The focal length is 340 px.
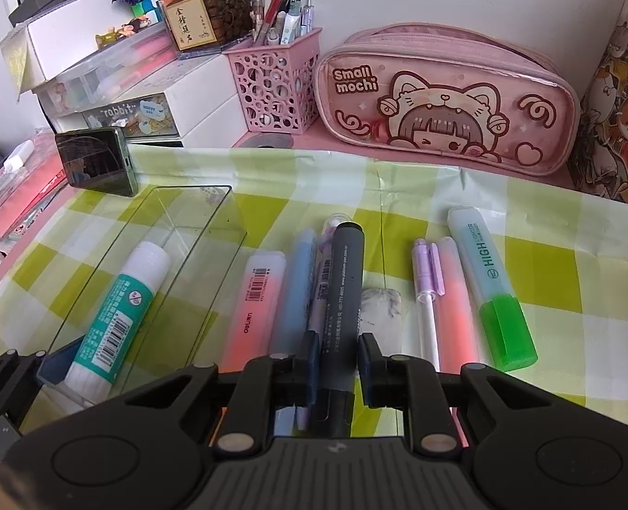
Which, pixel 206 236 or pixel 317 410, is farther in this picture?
pixel 206 236

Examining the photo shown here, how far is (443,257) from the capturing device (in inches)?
7.71

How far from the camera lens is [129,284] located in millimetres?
198

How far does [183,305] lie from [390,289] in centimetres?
13.4

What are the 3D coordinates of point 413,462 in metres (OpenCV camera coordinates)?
(0.017, 0.035, 0.050)

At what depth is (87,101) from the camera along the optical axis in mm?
269

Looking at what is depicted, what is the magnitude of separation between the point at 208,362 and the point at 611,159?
1.027ft

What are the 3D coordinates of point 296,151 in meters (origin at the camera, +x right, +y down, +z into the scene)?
(-0.014, -0.081, 0.261)

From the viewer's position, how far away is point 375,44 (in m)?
0.225

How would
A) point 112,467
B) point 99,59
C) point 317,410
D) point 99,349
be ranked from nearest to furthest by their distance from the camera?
point 112,467
point 317,410
point 99,349
point 99,59

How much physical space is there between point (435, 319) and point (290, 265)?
0.287 feet

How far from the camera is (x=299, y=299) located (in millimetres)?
182

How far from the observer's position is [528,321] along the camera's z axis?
17.1 cm

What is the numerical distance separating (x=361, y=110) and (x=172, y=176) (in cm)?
18.9

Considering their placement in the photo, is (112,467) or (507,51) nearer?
(112,467)

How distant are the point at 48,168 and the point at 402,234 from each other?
2.117 feet

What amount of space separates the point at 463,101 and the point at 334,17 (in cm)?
17.0

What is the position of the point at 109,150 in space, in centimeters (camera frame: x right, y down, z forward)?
(-20.8, -10.6, 29.5)

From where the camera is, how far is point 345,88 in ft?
0.864

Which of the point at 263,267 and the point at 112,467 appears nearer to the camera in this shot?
the point at 112,467

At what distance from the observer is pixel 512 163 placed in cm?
24.9

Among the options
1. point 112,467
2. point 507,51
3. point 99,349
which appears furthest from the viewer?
point 507,51

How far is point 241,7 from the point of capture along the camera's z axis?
0.947ft
